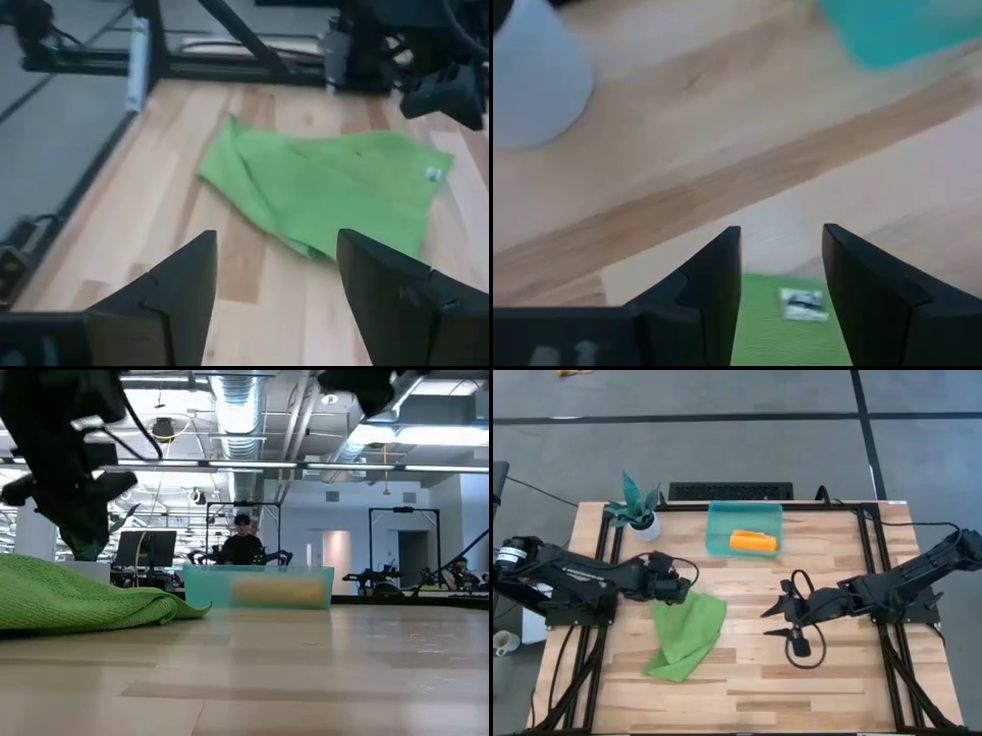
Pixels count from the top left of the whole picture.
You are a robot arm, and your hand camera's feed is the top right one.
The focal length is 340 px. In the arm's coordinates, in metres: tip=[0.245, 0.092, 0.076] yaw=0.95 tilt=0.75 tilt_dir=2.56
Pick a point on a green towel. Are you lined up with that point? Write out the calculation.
Green towel: at (771, 311)
Going straight down, the gripper lands at: (774, 273)
Gap right in the picture ~ -0.002 m
Gap up in the picture ~ -0.019 m
Picture right, in the arm's axes = (cos(yaw), sin(yaw)) = (cos(0.95), sin(0.95)) = (0.582, 0.813)
Picture up, in the arm's axes = (-sin(yaw), cos(yaw)) = (-0.813, 0.582)
Move = gap right * picture right + gap up * picture up = -0.002 * (0.582, 0.813) + (-0.019) * (-0.813, 0.582) = (0.014, -0.013) m
Target = tip + move = (0.245, 0.092) + (0.014, -0.013) = (0.259, 0.079) m
Distance to move = sqrt(0.014**2 + (-0.013)**2) = 0.019 m
Lined up (within 0.02 m)? 0.019 < 0.02, so yes
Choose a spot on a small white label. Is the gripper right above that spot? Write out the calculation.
Small white label: at (800, 301)
Going straight down, the gripper lands at: (774, 273)
Gap right in the picture ~ 0.013 m
Gap up in the picture ~ -0.014 m
Picture right, in the arm's axes = (cos(yaw), sin(yaw)) = (cos(0.95), sin(0.95)) = (0.582, 0.813)
Picture up, in the arm's axes = (-sin(yaw), cos(yaw)) = (-0.813, 0.582)
Move = gap right * picture right + gap up * picture up = 0.013 * (0.582, 0.813) + (-0.014) * (-0.813, 0.582) = (0.019, 0.002) m
Target = tip + move = (0.245, 0.092) + (0.019, 0.002) = (0.264, 0.094) m
Distance to move = sqrt(0.019**2 + 0.002**2) = 0.019 m
Lined up (within 0.02 m)? 0.019 < 0.02, so yes
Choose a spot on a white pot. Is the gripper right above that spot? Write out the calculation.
White pot: at (510, 78)
Going straight down, the gripper lands at: (774, 273)
Gap right in the picture ~ -0.138 m
Gap up in the picture ~ 0.095 m
Picture right, in the arm's axes = (cos(yaw), sin(yaw)) = (cos(0.95), sin(0.95)) = (0.582, 0.813)
Picture up, in the arm's axes = (-sin(yaw), cos(yaw)) = (-0.813, 0.582)
Move = gap right * picture right + gap up * picture up = -0.138 * (0.582, 0.813) + 0.095 * (-0.813, 0.582) = (-0.158, -0.057) m
Target = tip + move = (0.245, 0.092) + (-0.158, -0.057) = (0.087, 0.035) m
Distance to move = sqrt((-0.158)**2 + (-0.057)**2) = 0.168 m
Lined up (within 0.02 m)? 0.168 >= 0.02, so no
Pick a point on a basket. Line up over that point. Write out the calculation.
Basket: at (934, 27)
Going straight down, the gripper lands at: (774, 273)
Gap right in the picture ~ 0.111 m
Gap up in the picture ~ 0.156 m
Picture right, in the arm's axes = (cos(yaw), sin(yaw)) = (cos(0.95), sin(0.95)) = (0.582, 0.813)
Picture up, in the arm's axes = (-sin(yaw), cos(yaw)) = (-0.813, 0.582)
Move = gap right * picture right + gap up * picture up = 0.111 * (0.582, 0.813) + 0.156 * (-0.813, 0.582) = (-0.062, 0.181) m
Target = tip + move = (0.245, 0.092) + (-0.062, 0.181) = (0.183, 0.273) m
Distance to move = sqrt((-0.062)**2 + 0.181**2) = 0.191 m
Already lined up (within 0.02 m)? 0.191 >= 0.02, so no
